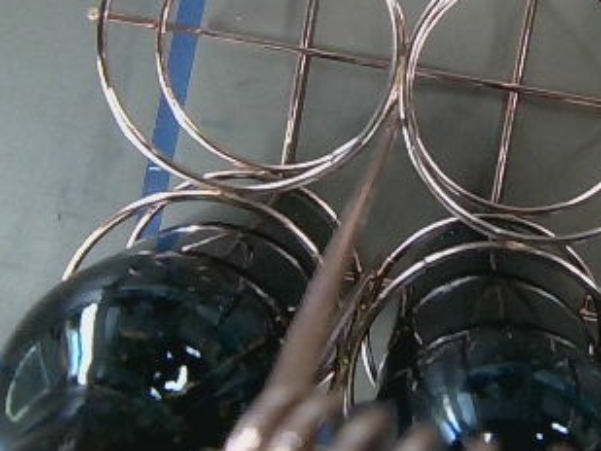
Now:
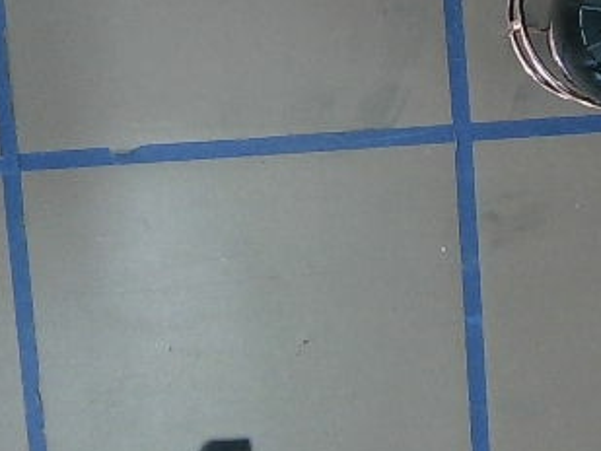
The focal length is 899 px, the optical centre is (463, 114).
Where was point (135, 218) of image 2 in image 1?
out of view
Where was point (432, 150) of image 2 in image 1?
hidden
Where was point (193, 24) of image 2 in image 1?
out of view
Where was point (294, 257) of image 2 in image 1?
out of view
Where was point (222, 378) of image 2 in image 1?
out of view
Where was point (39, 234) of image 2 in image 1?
out of view
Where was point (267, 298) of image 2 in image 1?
out of view
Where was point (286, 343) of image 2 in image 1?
out of view
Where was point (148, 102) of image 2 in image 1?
out of view
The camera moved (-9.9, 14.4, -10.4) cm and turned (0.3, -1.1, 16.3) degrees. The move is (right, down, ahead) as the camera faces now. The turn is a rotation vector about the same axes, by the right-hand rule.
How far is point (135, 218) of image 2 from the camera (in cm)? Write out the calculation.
Same point in image 1: out of view, so can't triangulate
Depth by eye: about 48.8 cm
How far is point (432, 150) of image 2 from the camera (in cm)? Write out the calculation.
Same point in image 1: hidden, so can't triangulate
Depth by eye: about 48.6 cm
